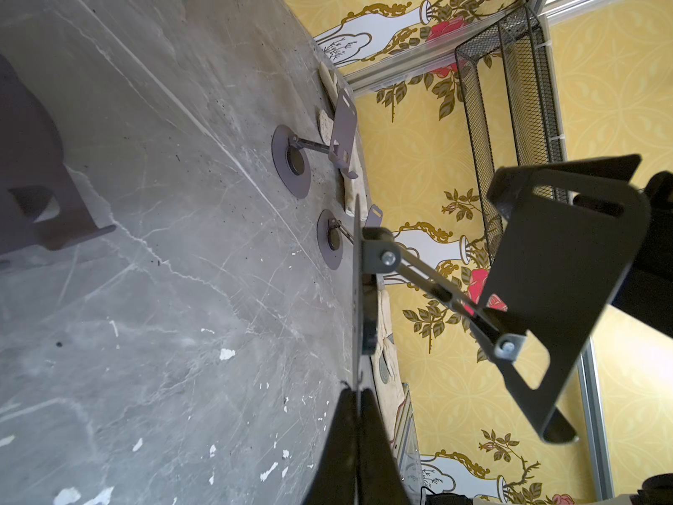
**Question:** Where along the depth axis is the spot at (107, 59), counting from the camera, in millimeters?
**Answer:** 175 millimeters

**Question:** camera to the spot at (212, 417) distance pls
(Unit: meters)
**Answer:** 0.207 meters

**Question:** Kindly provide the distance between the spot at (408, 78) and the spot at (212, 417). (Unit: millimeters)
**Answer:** 727 millimeters

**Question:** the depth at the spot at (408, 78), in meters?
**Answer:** 0.663 meters

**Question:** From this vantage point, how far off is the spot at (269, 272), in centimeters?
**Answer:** 28.7 centimeters

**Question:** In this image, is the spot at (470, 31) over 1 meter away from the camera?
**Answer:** nope

